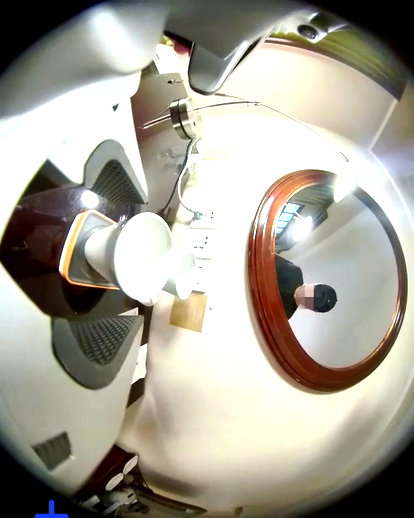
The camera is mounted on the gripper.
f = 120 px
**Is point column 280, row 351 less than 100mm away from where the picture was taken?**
No

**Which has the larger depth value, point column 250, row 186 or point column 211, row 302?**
Point column 250, row 186

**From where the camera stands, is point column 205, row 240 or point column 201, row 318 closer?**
Point column 201, row 318

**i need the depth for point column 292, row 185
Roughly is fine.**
327mm

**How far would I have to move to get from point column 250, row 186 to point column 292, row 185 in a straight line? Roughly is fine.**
150mm

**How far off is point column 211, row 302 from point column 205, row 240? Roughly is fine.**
176mm

